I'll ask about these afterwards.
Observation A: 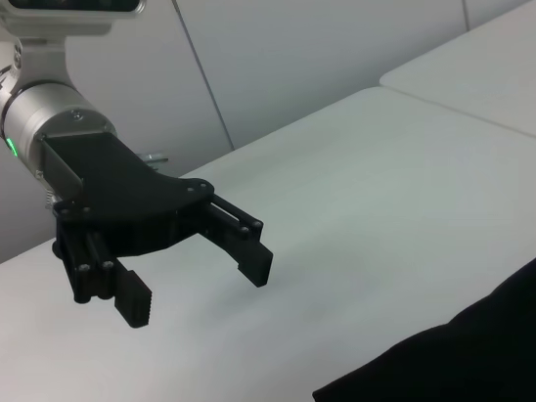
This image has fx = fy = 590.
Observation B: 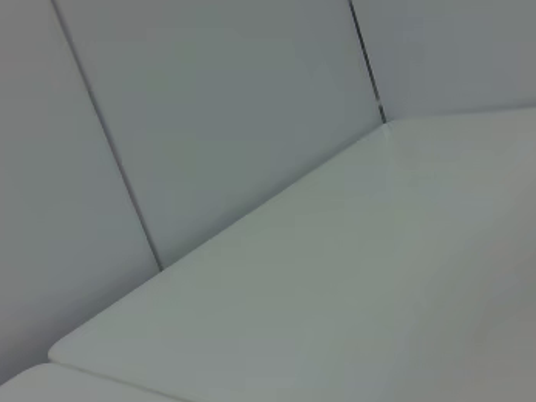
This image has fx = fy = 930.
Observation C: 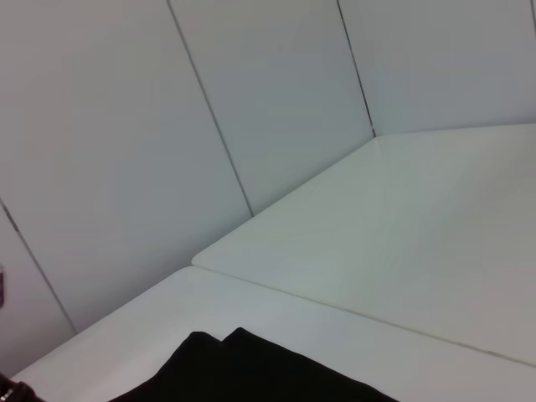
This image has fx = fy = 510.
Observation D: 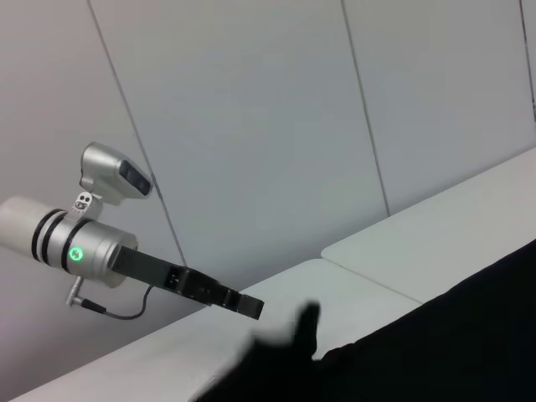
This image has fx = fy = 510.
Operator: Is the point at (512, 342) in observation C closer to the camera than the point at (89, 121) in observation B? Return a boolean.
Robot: True
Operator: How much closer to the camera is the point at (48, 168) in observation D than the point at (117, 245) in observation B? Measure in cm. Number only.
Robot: 25.2
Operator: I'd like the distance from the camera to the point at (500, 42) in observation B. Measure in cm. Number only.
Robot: 105.5
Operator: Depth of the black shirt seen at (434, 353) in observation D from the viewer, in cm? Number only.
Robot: 53.8
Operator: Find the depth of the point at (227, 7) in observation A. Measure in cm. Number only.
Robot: 76.7
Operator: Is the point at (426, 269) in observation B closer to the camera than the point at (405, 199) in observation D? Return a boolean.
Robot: True
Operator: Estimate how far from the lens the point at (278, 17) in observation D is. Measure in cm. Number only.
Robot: 80.4
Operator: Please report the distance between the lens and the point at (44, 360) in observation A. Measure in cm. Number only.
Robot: 53.0
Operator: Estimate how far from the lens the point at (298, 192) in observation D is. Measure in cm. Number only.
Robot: 88.8
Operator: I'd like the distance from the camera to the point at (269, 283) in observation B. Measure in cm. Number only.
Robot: 88.0
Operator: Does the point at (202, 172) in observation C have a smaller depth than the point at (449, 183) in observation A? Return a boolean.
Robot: False
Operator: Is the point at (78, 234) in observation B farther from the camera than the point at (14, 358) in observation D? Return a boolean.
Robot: True
